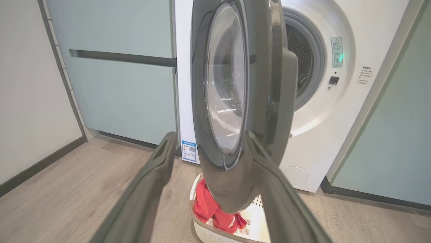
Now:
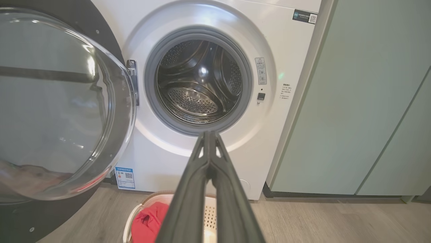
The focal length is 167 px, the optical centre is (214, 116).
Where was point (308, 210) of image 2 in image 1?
[373, 214]
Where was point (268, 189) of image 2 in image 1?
[328, 183]
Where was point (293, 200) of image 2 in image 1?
[355, 200]
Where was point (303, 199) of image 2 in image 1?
[369, 202]
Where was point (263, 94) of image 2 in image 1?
[336, 78]
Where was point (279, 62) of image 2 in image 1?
[361, 42]
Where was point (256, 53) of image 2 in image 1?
[333, 33]
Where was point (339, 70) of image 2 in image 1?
out of view
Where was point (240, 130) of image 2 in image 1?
[304, 116]
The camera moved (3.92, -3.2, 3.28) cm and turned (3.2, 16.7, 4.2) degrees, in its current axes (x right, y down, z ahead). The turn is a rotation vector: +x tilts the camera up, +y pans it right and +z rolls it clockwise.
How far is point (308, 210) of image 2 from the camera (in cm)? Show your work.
Match in image 1: (373, 214)
Lens distortion: too large to triangulate
Depth ≈ 73.5 cm
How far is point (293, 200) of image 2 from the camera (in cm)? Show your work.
Match in image 1: (355, 200)
Lens distortion: too large to triangulate
Depth ≈ 77.7 cm
